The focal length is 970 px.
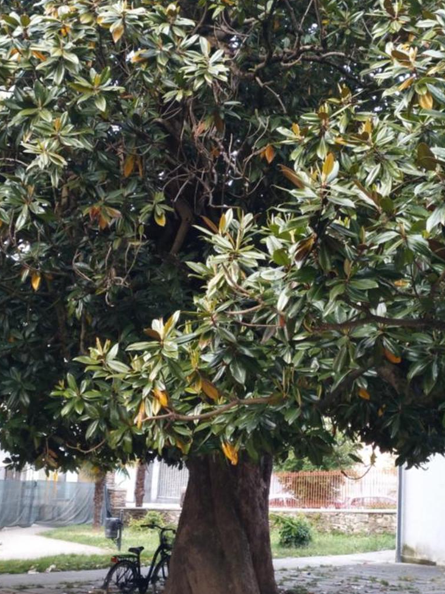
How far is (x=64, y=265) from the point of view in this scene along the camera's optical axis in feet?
25.9

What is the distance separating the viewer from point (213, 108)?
7.39 metres

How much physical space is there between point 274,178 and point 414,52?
291 centimetres

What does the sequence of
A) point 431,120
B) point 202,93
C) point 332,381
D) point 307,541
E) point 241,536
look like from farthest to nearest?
1. point 307,541
2. point 241,536
3. point 202,93
4. point 332,381
5. point 431,120

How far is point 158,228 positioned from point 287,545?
42.7 feet

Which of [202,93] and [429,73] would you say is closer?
[429,73]

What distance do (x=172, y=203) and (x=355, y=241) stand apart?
12.9ft

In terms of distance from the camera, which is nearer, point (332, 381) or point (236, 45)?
point (332, 381)

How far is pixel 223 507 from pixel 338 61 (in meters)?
4.94

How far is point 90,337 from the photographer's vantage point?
26.4 ft

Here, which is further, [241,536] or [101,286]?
[241,536]

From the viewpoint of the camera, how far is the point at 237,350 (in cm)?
556

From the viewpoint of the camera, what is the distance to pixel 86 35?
22.4ft

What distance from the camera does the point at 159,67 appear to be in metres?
7.01

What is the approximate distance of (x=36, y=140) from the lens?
6.67 meters

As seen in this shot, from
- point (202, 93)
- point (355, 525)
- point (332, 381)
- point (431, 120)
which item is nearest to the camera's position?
point (431, 120)

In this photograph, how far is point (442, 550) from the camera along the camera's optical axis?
16858 mm

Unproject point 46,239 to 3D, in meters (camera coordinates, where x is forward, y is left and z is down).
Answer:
(7.74, 1.40, -0.46)

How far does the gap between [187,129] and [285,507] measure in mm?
20507

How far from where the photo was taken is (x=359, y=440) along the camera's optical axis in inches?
527

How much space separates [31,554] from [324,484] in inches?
428

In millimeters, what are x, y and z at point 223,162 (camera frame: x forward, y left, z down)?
(8158, -5, -1132)

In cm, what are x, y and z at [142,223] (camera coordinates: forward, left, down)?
(740, 61, -56)
